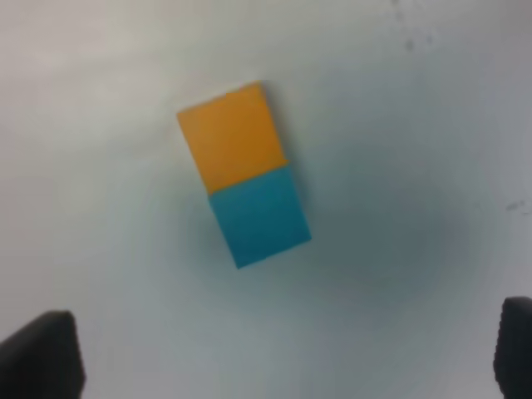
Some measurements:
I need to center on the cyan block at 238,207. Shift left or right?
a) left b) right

a

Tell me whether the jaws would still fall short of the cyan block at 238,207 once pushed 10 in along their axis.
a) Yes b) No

b

